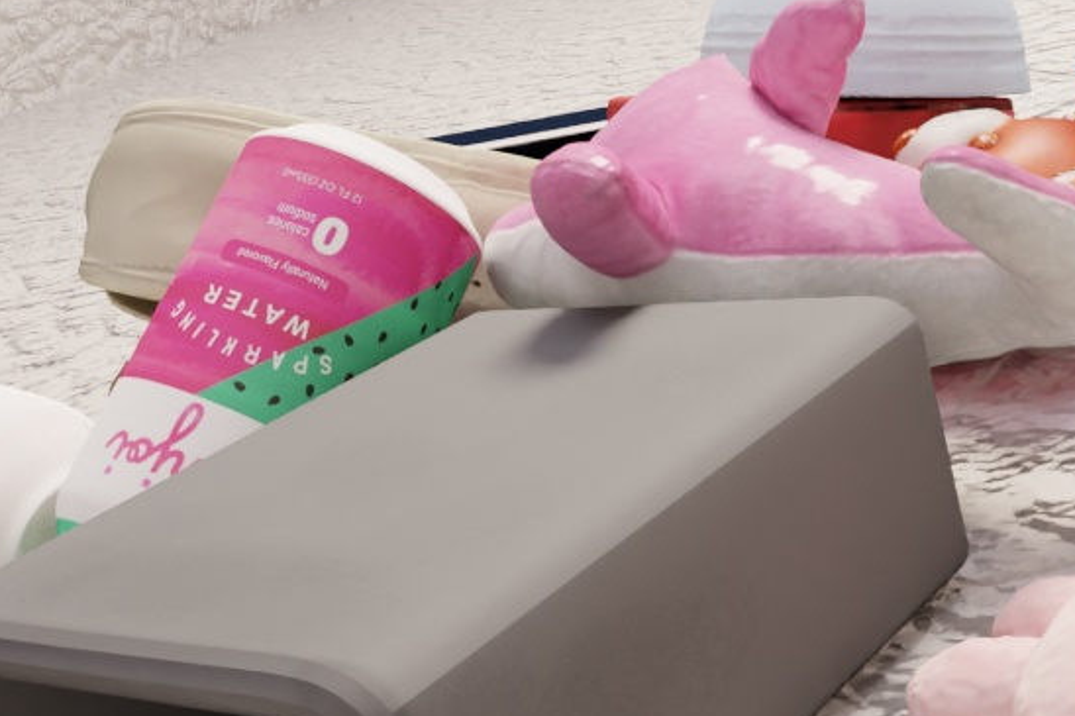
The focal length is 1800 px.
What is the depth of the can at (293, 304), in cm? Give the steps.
Edge pixels: (294, 126), (76, 527)
Actual size ~ 15.3 cm
Apparent size = sqrt((294 - 76)**2 + (527 - 126)**2) = 456 px
Depth = focal length * actual size / apparent size = 1800 * 15.3 / 456 = 60.4 cm
